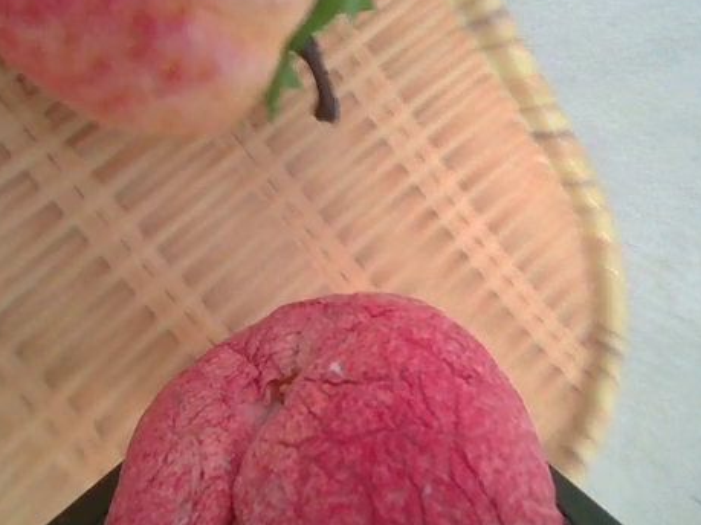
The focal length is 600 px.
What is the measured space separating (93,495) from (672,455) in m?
0.205

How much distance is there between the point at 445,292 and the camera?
145 mm

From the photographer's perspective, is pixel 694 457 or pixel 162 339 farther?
pixel 694 457

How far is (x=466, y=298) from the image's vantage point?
0.148 metres

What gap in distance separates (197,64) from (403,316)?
44mm

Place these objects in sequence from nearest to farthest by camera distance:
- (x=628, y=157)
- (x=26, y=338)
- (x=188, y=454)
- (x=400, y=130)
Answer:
(x=188, y=454) → (x=26, y=338) → (x=400, y=130) → (x=628, y=157)

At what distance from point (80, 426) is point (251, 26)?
0.077 meters

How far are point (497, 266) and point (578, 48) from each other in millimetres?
88

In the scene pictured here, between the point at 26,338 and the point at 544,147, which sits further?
the point at 544,147

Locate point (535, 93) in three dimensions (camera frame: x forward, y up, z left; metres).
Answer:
(0.146, 0.041, -0.045)

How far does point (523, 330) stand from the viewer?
153 millimetres

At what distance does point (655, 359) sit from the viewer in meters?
0.209

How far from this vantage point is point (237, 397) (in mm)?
77

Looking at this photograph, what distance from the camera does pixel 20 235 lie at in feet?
0.337

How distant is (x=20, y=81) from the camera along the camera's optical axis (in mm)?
102

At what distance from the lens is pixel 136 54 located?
7.7cm

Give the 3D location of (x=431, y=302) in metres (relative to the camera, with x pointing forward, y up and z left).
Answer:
(0.144, -0.010, -0.019)

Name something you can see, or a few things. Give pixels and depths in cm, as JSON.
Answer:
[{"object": "wrinkled red peach", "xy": [329, 467], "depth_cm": 6.6}, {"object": "weave", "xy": [23, 299], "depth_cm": 10.3}]
